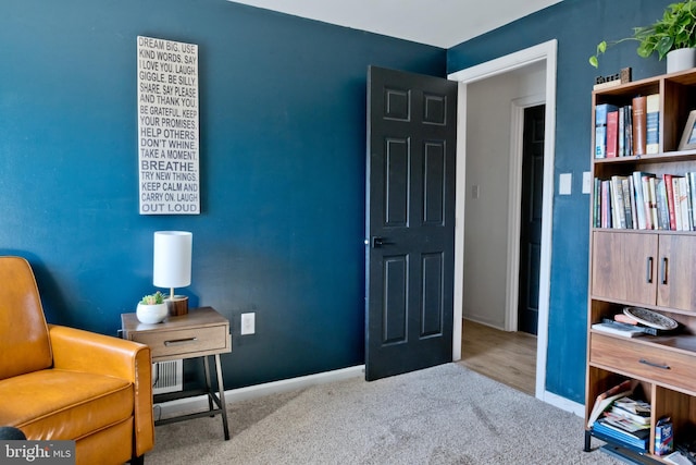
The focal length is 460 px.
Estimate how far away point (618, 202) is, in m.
2.055
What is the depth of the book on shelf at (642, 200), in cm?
199.2
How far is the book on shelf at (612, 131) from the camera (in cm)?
208.2
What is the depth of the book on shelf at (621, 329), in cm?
205.3
